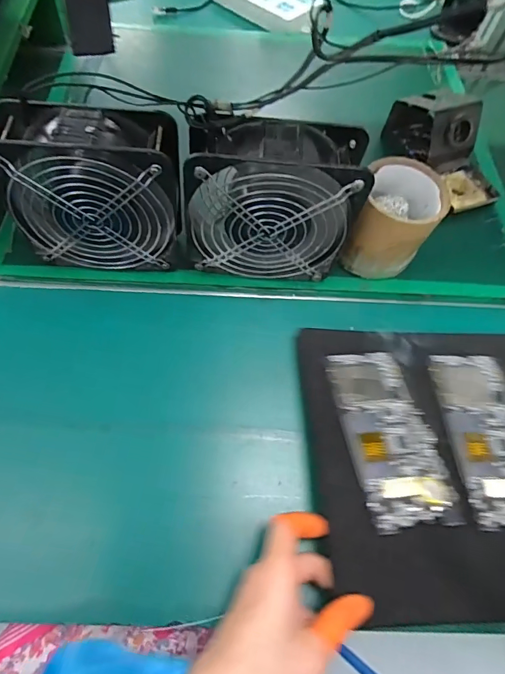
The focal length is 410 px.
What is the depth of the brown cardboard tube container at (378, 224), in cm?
42.8
